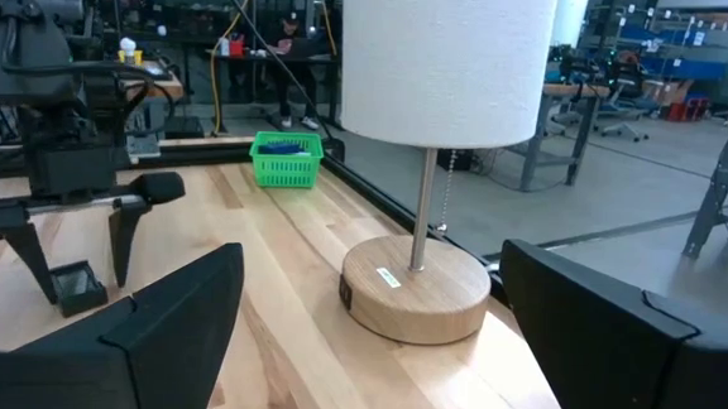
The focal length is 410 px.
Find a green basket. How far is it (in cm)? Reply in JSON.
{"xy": [286, 171], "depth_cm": 64.2}
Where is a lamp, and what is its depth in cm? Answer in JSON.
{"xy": [449, 32], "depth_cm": 25.1}
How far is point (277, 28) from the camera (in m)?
4.32
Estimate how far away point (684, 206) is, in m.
3.20
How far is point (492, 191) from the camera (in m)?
3.24
